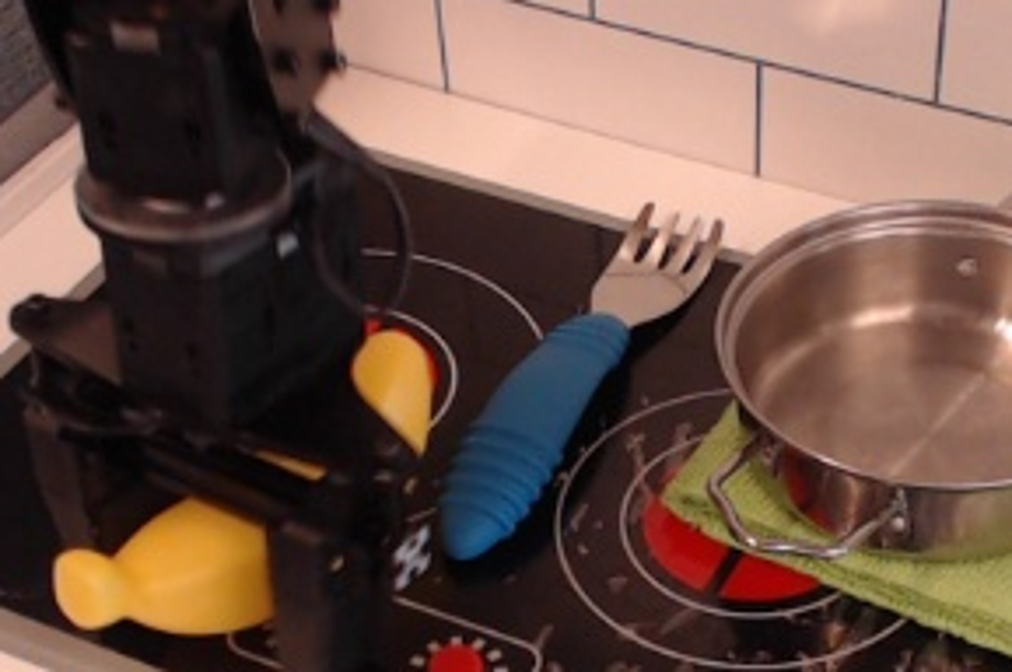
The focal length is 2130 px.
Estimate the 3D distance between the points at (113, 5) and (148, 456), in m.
0.103
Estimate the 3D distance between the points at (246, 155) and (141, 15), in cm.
3.2
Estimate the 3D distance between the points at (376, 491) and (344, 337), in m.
0.043
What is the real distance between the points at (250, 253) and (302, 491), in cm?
5.1
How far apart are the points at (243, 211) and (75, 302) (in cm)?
7.4
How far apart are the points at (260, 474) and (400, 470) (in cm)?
4.0
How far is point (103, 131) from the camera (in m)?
0.383
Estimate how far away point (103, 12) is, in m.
0.374
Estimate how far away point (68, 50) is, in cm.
38.8
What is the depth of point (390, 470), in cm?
40.6
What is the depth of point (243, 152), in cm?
39.0
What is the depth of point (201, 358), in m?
0.407
